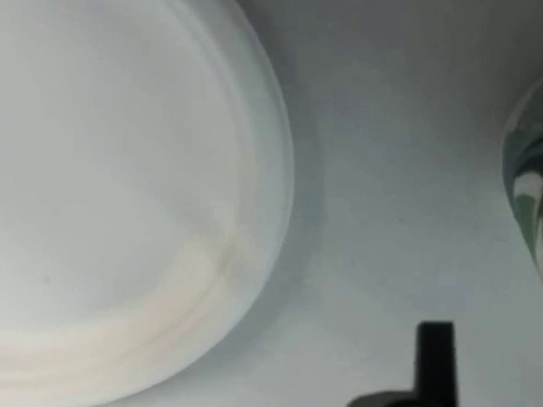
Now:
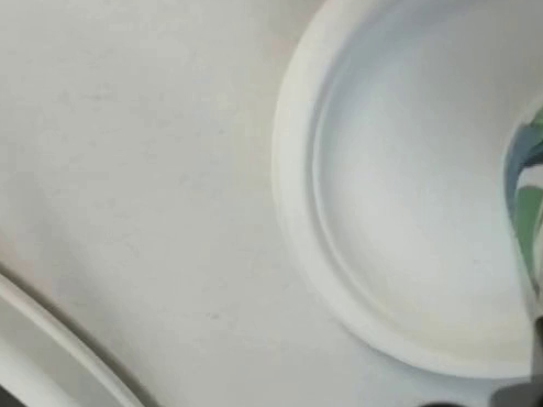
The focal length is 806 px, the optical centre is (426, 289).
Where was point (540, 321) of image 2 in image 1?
moved
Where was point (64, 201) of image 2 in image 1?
out of view
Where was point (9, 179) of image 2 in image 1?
out of view
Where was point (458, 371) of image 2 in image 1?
[95, 393]
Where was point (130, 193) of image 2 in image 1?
out of view
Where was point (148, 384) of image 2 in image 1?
out of view
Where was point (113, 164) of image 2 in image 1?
out of view
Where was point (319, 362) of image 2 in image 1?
out of view
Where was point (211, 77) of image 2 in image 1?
out of view
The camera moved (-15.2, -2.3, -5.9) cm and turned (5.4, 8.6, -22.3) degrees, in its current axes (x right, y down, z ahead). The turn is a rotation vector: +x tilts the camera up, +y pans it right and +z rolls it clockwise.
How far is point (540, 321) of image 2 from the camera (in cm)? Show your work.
Match in image 1: it moved, so can't triangulate
Estimated depth ≈ 16.5 cm
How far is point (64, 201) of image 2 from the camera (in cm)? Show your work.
Match in image 1: out of view, so can't triangulate
Estimated depth ≈ 24.6 cm
